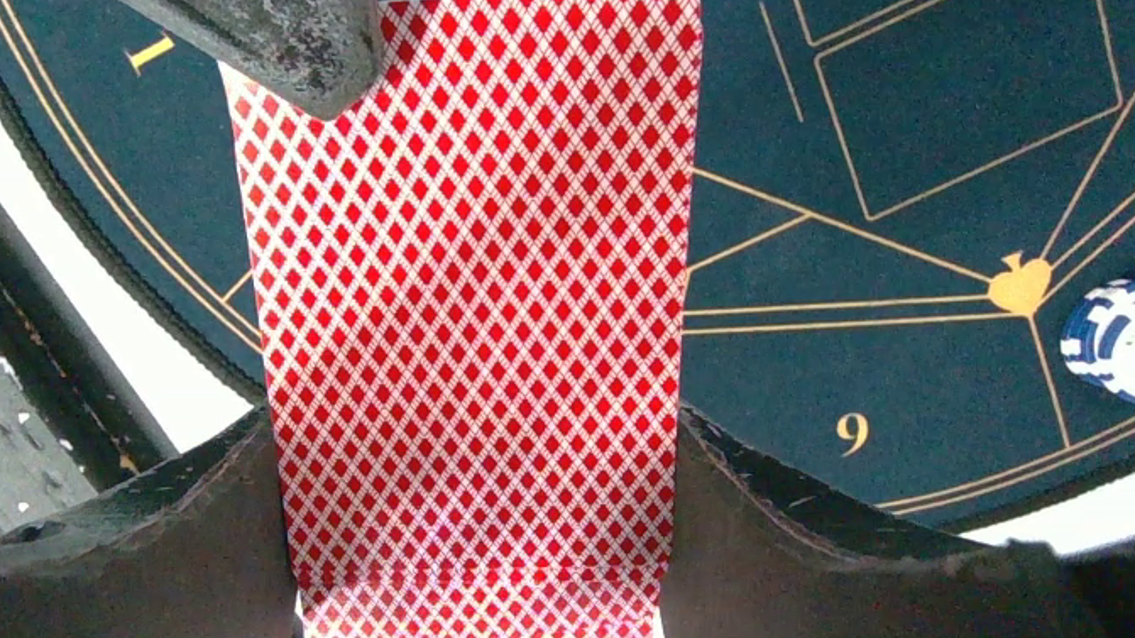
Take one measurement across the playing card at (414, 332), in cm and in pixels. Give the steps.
Actual size: about 6.2 cm
Edge pixels: (262, 341), (680, 319)
Size in pixels = sqrt((680 - 262)^2 + (341 - 319)^2) = 419 px
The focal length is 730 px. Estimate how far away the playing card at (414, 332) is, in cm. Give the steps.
Depth = focal length * actual size / size in pixels = 730 * 6.2 / 419 = 10.8 cm
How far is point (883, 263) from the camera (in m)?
0.26
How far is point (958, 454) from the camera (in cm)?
27.5
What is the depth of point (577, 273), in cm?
10.4
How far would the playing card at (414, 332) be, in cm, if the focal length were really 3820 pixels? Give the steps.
Depth = focal length * actual size / size in pixels = 3820 * 6.2 / 419 = 56.5 cm
